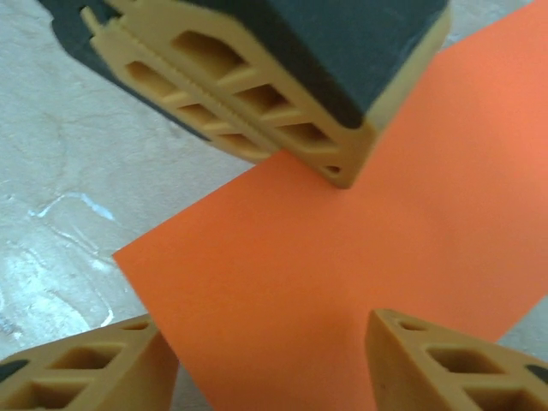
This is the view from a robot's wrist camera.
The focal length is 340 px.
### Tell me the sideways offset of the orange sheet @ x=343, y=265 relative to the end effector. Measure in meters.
Right: 0.020 m

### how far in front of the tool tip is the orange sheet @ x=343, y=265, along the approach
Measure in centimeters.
0.9 cm

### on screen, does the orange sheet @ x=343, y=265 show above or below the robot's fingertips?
Above

